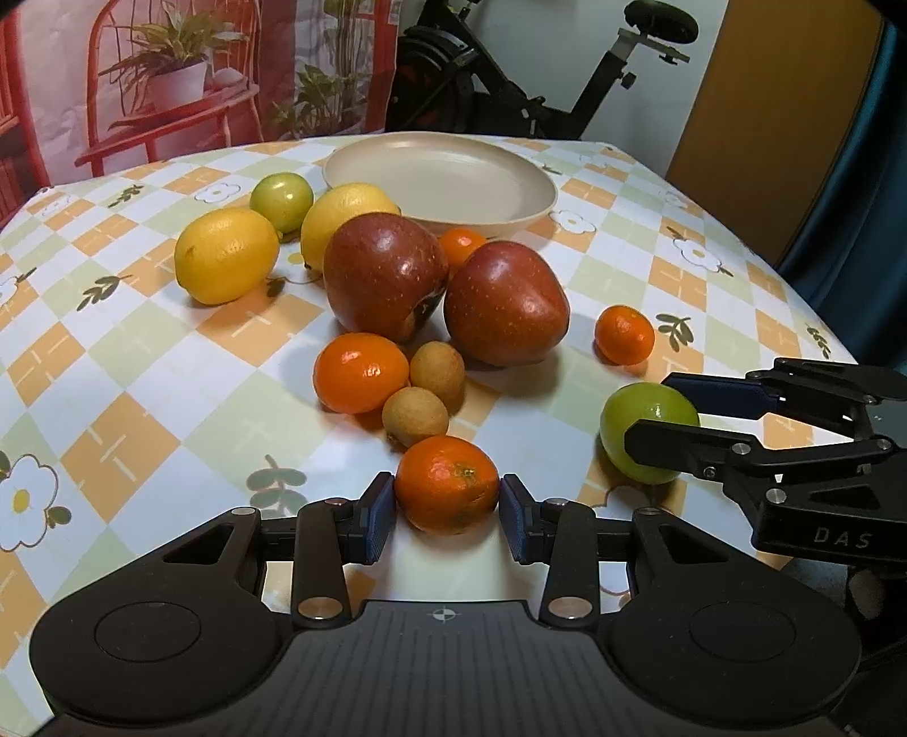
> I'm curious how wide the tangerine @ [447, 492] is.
about 3.6 cm
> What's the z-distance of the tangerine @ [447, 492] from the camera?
about 14.0 cm
